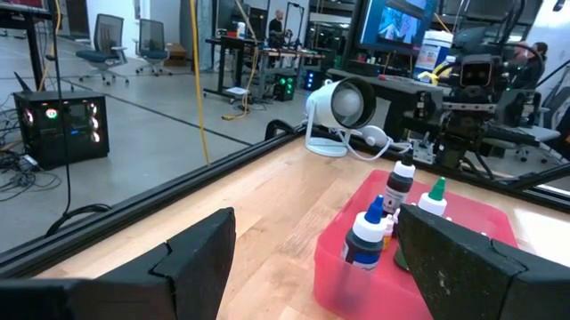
- what is distance between the spot at pixel 151,57 and the spot at pixel 272,220
1: 491 cm
2: 269 cm
3: 147 cm
- 1
- How much more distant than the spot at pixel 272,220 is the spot at pixel 294,41?
1: 1492 cm
2: 761 cm
3: 388 cm
4: 198 cm
- 3
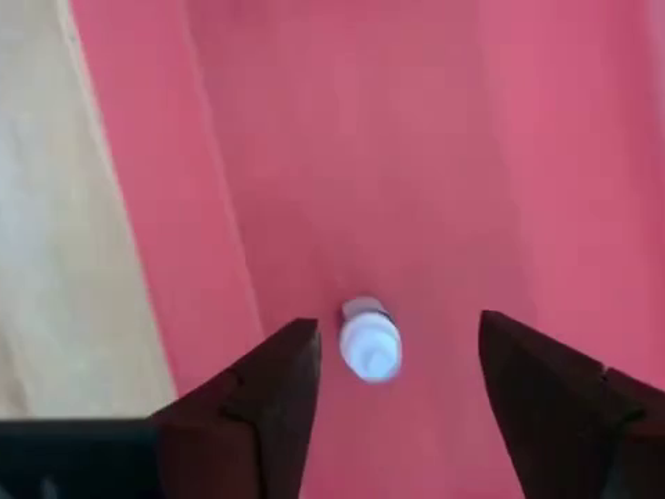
- what is distance between the spot at pixel 43,327 and the spot at pixel 617,290
1: 22 cm
2: 10 cm
- 1
